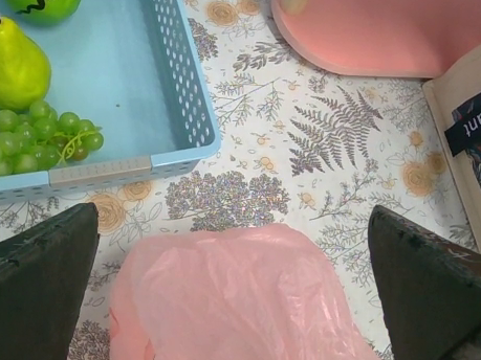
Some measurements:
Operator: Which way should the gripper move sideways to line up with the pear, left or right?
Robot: left
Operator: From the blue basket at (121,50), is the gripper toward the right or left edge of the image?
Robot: right
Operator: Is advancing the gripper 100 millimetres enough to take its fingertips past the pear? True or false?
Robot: False
